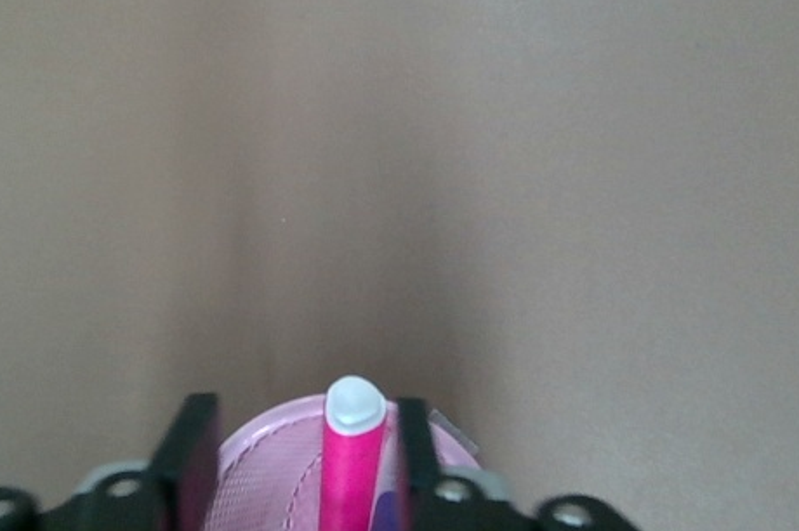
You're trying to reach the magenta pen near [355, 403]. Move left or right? right
